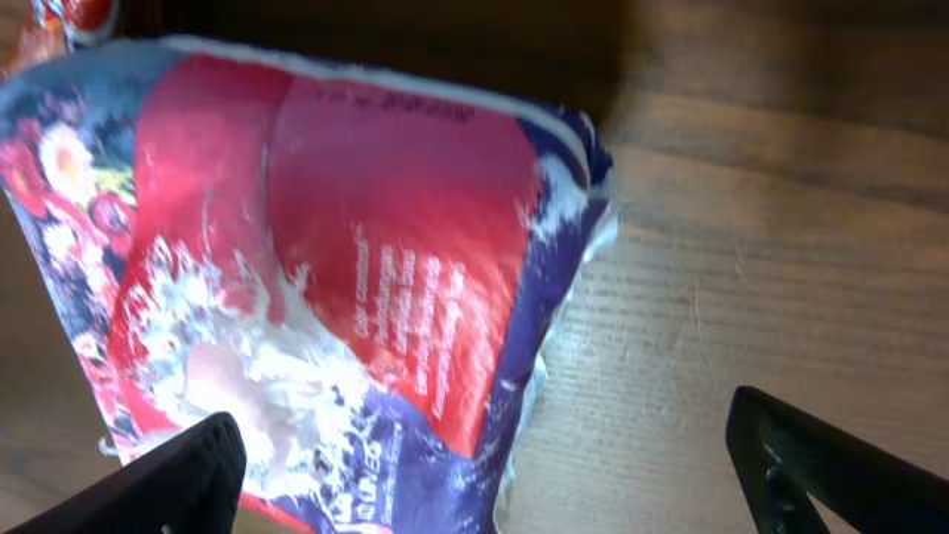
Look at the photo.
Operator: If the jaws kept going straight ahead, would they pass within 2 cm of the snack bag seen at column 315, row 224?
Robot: no
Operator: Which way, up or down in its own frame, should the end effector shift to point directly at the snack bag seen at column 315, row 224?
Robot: up
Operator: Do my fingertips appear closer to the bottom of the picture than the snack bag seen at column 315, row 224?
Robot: yes
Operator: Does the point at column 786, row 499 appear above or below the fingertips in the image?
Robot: below
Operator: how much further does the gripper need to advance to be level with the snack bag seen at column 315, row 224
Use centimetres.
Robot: approximately 0.6 cm
